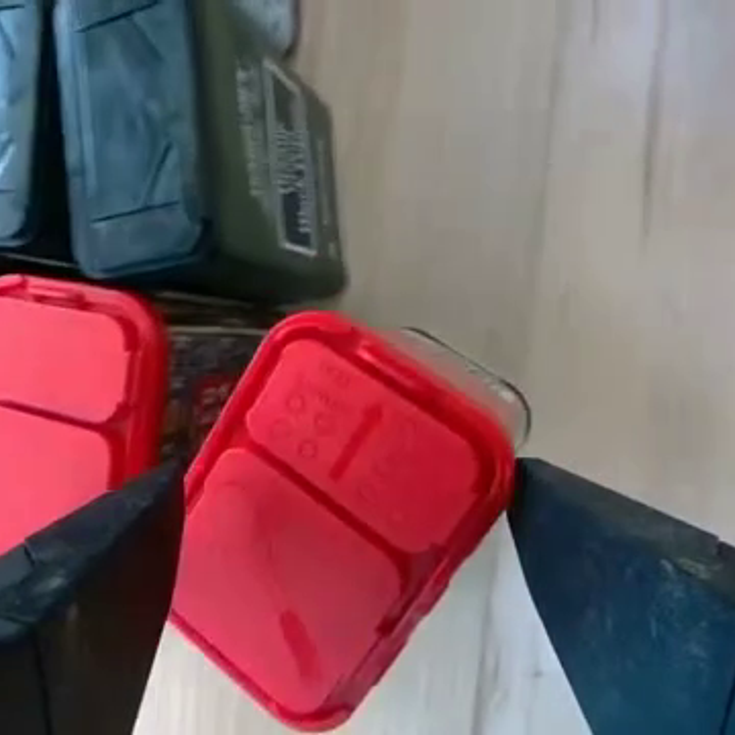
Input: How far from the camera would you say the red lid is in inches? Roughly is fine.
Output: 4
